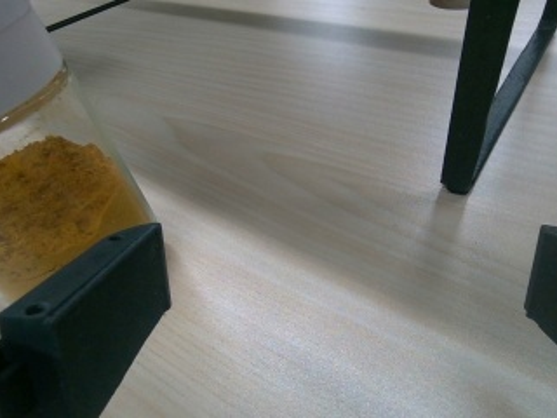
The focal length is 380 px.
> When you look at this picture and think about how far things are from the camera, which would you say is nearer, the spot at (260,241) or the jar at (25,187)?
jar at (25,187)
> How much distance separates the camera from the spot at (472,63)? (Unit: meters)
0.161
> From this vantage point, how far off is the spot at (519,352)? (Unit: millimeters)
144
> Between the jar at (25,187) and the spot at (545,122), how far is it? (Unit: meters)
0.293
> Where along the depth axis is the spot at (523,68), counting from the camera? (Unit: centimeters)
29.4
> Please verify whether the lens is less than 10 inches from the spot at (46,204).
yep
